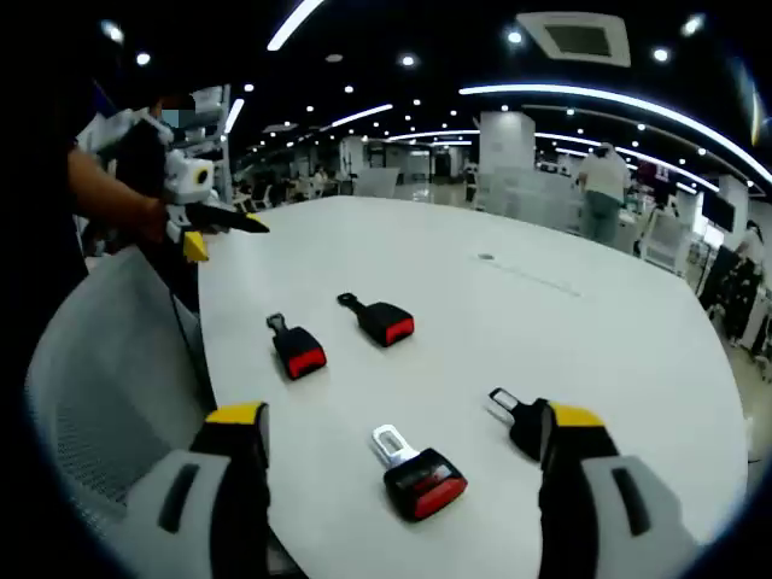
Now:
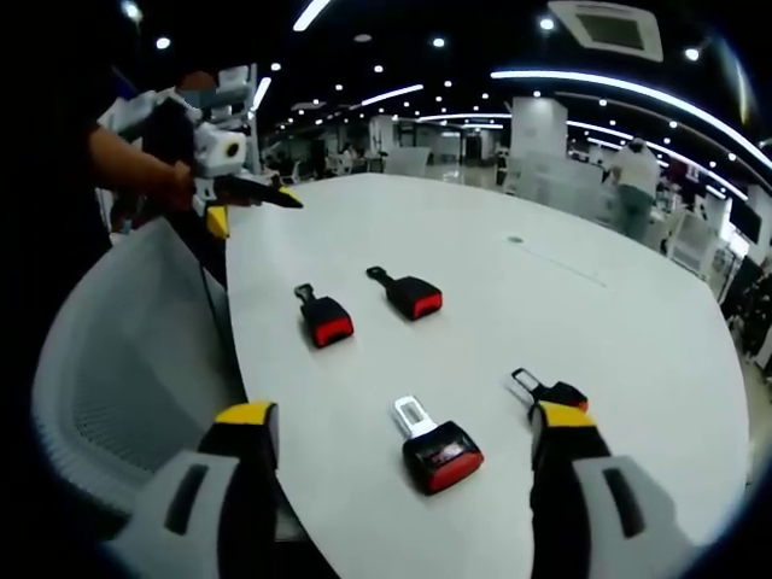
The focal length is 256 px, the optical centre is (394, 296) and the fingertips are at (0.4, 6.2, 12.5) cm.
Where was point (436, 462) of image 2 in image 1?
[419, 490]
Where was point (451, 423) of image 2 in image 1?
[431, 450]
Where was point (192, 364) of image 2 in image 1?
[167, 395]
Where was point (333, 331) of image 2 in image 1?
[306, 362]
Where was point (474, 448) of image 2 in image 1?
[456, 473]
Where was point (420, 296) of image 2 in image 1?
[391, 321]
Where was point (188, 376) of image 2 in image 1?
[165, 407]
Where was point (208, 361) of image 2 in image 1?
[182, 391]
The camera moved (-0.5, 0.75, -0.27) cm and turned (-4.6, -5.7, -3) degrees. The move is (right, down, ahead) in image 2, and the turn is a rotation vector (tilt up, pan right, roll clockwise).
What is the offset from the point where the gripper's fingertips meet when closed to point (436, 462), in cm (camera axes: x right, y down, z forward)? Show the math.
Same point in image 1: (419, 490)
Lens distortion: too large to triangulate
Depth ≈ 14.4 cm
Right of the camera ≈ 2.9 cm
Down from the camera ≈ 11.2 cm
From the fingertips = (right, down, depth) - fingertips = (2.9, 11.2, 14.4) - (0.4, 6.2, 12.5) = (2.5, 5.0, 1.9) cm
Is that point where the fingertips would close? no
